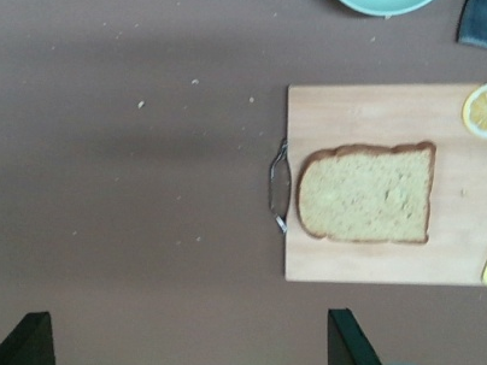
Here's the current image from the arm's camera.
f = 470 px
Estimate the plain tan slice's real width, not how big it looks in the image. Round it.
14 cm
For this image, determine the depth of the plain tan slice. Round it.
51 cm
